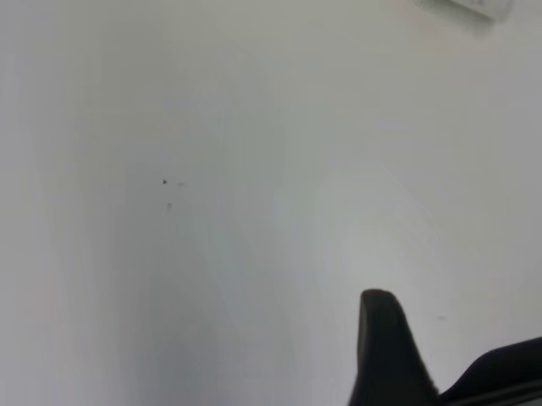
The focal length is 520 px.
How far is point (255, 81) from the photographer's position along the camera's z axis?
47.2cm

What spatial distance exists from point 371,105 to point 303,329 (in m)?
0.208

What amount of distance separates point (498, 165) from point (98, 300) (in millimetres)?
366

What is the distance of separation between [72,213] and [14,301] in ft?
0.288

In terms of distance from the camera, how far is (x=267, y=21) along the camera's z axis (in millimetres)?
481

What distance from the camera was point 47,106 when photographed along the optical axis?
1.541ft

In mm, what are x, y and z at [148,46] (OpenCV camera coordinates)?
(-117, -150, 478)

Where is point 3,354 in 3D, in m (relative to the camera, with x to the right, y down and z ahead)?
(-0.229, 0.123, 0.440)

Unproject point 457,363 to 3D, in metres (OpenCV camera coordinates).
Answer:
(0.150, 0.129, 0.436)

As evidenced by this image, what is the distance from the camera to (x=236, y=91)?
1.545 ft

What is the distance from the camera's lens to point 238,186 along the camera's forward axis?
1.502 feet

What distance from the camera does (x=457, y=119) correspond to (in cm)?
46.6

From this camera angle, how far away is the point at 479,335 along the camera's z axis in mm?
439

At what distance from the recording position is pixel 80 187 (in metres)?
0.459

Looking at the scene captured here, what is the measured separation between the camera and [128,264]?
449 mm

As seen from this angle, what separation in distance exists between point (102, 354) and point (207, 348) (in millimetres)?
88

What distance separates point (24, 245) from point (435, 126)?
37.4 cm

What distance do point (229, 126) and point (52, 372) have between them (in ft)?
0.845
